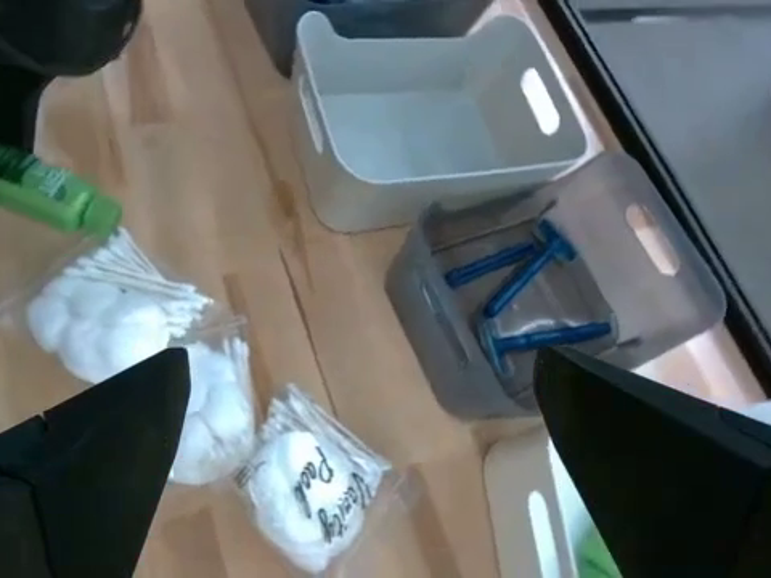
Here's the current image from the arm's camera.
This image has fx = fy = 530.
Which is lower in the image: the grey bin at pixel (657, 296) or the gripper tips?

The gripper tips

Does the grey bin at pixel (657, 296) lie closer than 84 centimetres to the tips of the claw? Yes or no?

Yes

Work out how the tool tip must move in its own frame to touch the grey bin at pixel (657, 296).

23.5 centimetres right, 8.5 centimetres down, 26.2 centimetres forward

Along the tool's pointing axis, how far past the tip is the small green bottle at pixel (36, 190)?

19.4 centimetres

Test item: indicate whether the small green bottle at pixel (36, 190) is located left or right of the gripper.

Left

